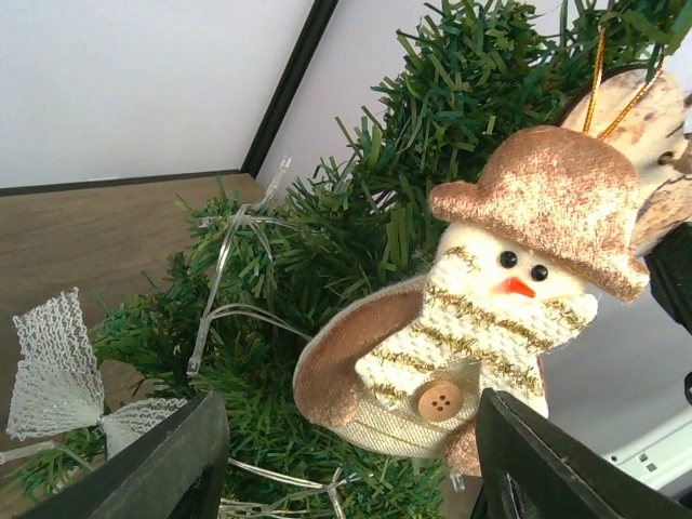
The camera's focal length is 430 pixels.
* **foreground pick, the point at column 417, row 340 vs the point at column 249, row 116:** point at column 417, row 340
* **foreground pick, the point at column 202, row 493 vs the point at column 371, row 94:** point at column 202, row 493
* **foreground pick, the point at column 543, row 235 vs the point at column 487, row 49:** point at column 543, row 235
